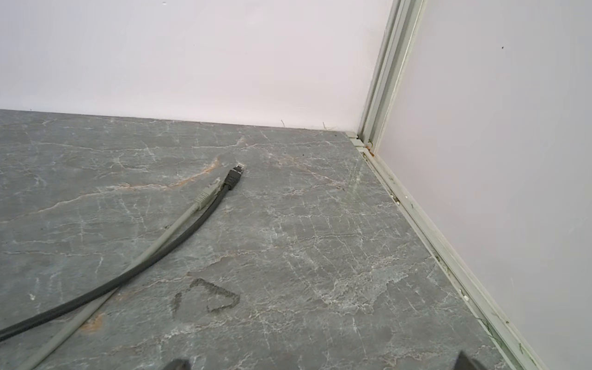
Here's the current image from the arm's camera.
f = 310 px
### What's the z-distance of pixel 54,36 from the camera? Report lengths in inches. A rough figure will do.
16 in or so.

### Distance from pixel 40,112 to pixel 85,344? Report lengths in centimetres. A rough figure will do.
I'd say 33 cm.

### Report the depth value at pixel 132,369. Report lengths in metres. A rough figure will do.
The camera is 0.20 m from pixel 132,369.

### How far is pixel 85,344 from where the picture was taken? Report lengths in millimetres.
211 mm or so.

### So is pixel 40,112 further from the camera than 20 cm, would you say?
yes

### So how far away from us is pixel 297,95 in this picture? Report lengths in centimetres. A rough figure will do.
Somewhere near 53 cm.

